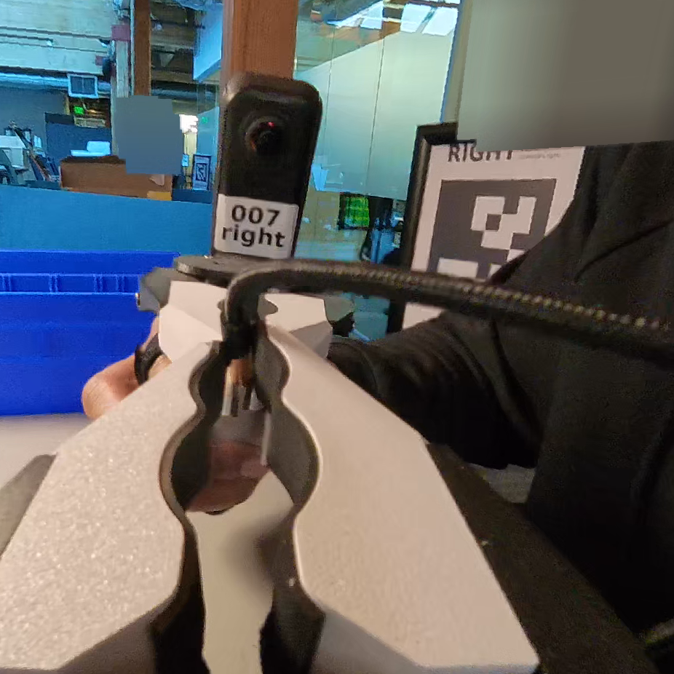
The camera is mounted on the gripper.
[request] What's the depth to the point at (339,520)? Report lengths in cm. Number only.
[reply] 8.1
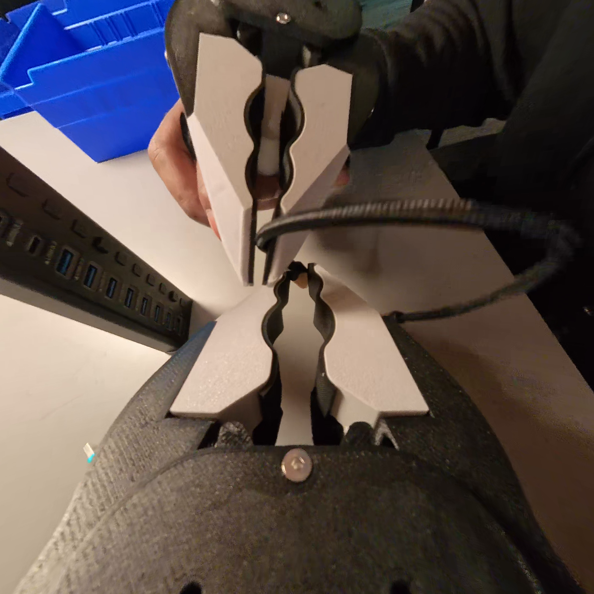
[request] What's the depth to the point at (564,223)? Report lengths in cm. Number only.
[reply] 18.7
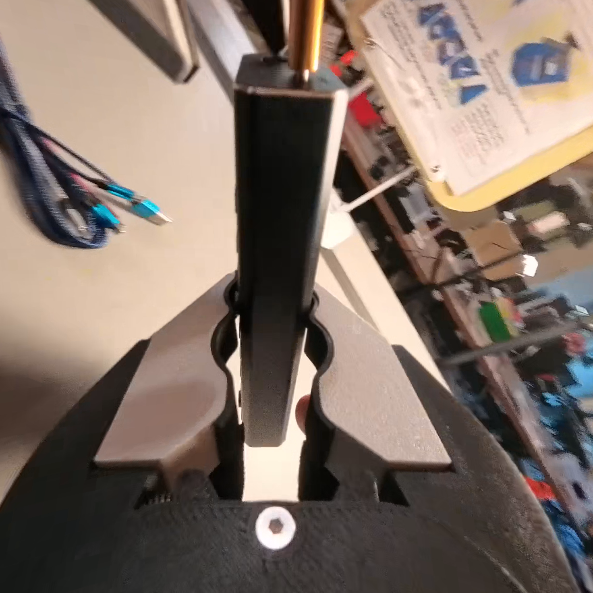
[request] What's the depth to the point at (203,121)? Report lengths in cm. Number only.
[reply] 36.5
